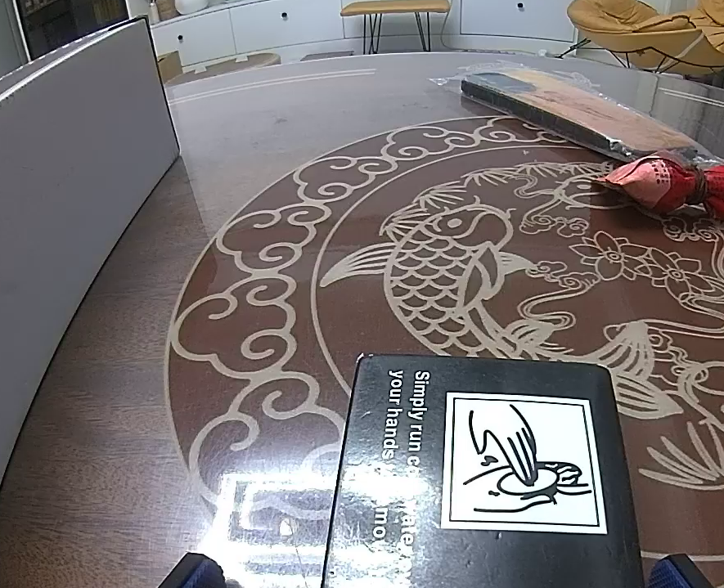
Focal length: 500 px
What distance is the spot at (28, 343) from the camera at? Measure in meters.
0.186 m

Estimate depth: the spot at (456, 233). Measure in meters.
0.233 m

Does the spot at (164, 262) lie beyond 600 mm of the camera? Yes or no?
No

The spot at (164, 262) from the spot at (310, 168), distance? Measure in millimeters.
106 mm

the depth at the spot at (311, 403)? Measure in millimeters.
166 mm

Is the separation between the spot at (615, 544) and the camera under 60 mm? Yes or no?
No

